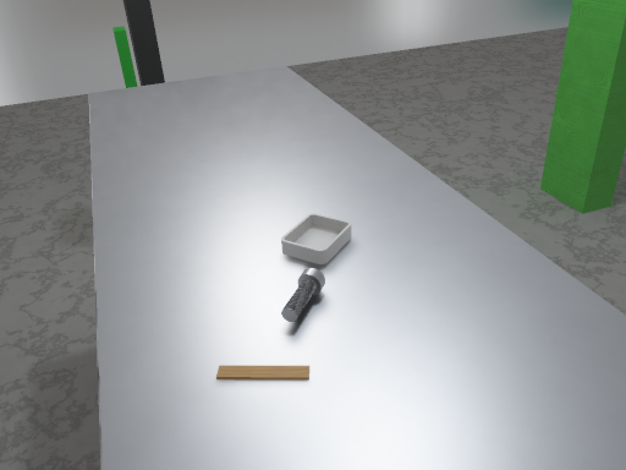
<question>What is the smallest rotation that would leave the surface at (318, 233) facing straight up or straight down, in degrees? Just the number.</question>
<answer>1</answer>
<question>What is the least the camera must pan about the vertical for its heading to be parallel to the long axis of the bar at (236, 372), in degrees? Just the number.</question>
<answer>85</answer>
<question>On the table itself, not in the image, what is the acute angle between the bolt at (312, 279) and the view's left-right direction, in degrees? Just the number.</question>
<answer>68</answer>
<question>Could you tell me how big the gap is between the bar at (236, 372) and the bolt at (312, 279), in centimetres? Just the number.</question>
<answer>6.5</answer>
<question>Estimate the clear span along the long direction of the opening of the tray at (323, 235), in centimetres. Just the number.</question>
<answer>7.9</answer>
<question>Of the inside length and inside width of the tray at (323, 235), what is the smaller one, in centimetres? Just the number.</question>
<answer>6.3</answer>
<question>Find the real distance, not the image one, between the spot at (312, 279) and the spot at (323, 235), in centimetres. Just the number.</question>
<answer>13.9</answer>
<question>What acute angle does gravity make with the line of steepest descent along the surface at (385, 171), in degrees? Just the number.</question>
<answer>90</answer>
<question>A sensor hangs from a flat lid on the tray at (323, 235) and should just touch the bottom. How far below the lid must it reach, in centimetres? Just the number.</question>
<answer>1.7</answer>
